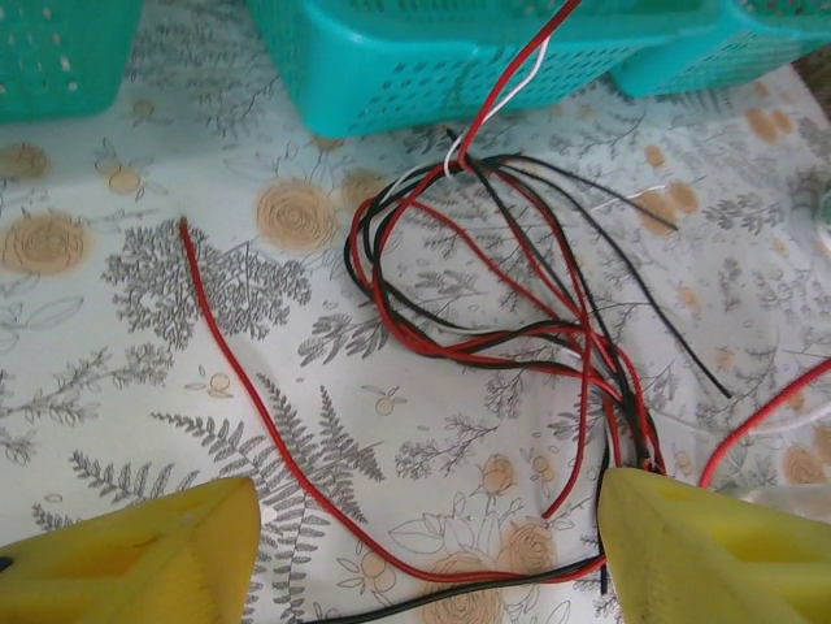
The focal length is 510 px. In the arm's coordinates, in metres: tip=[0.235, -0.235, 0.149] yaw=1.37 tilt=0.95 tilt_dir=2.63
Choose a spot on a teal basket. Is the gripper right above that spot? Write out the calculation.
Teal basket: pixel (65, 48)
Going straight down, the gripper lands at: (299, 524)
Offset right in the image ≈ -0.107 m
Offset up in the image ≈ 0.152 m
Image right, in the arm's axes = (cos(yaw), sin(yaw)) = (cos(1.37), sin(1.37)) = (0.199, 0.980)
Image up, in the arm's axes = (-sin(yaw), cos(yaw)) = (-0.980, 0.199)
Move = offset right × image right + offset up × image up = -0.107 × (0.199, 0.980) + 0.152 × (-0.980, 0.199) = (-0.170, -0.075) m
New position = tip + move = (0.235, -0.235) + (-0.170, -0.075) = (0.065, -0.310) m
Distance to move = √((-0.170)² + (-0.075)²) = 0.186 m
Lined up (within 0.02 m)? 0.186 ≥ 0.02, so no
